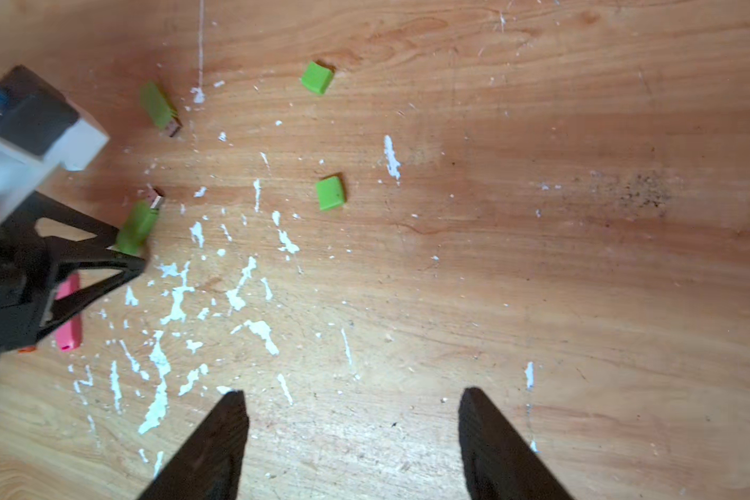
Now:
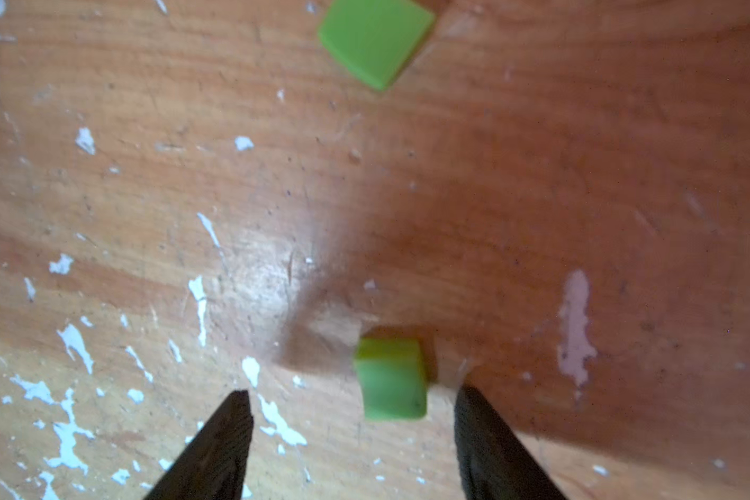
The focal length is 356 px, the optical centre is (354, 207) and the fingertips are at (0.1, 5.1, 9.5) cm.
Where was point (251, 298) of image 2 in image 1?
[277, 182]
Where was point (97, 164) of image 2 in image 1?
[224, 144]
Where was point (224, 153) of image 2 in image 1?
[271, 127]
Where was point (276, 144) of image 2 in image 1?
[289, 120]
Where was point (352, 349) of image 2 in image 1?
[316, 191]
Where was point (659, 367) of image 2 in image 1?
[419, 162]
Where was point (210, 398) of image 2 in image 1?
[256, 239]
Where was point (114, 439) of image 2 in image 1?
[204, 287]
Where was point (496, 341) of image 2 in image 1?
[366, 170]
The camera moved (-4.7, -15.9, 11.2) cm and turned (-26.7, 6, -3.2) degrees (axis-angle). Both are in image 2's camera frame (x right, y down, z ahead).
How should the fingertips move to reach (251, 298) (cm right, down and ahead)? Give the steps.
Same point in image 1: (277, 182)
Lens distortion: small
With the camera's turn undone = (277, 182) rotated by (26.7, -6, 3.2) degrees = (227, -16)
Disparity in y = -16 - 298 = -314 px
Pixels from centre = -16 - 207 = -223 px
Depth = (focal length * move down - pixels from centre * move ahead) / disparity = (356 * (-15.9) - (-223) * 11.2) / (-314) = (-5660.4 - (-2497.6)) / (-314) = -3162.8 / (-314) = 10.1 cm
Right of the camera: about -2.9 cm
Down from the camera: about 2.4 cm
From the fingertips = (right, down, depth) - fingertips = (-2.9, 2.4, 10.1) - (0.1, 5.1, 9.5) = (-3.0, -2.7, 0.6) cm
Would the fingertips close on that exact spot? no
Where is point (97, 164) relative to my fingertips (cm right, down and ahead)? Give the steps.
Same point in image 1: (224, 144)
Lens distortion: small
With the camera's turn undone = (224, 144) rotated by (26.7, -6, 3.2) degrees = (151, -80)
Disparity in y = -80 - 164 = -244 px
Pixels from centre = -80 - 207 = -287 px
Depth = (focal length * move down - pixels from centre * move ahead) / disparity = (356 * (-15.9) - (-287) * 11.2) / (-244) = (-5660.4 - (-3214.4)) / (-244) = -2446 / (-244) = 10.0 cm
Right of the camera = (x - centre x) * depth / focal length = (97 - 354) * 10.0 / 356 = -7.2 cm
Down from the camera = (y - centre y) * depth / focal length = (164 - 207) * 10.0 / 356 = -1.2 cm
From the fingertips = (right, down, depth) - fingertips = (-7.2, -1.2, 10.0) - (0.1, 5.1, 9.5) = (-7.3, -6.3, 0.5) cm
Would the fingertips close on that exact spot? no
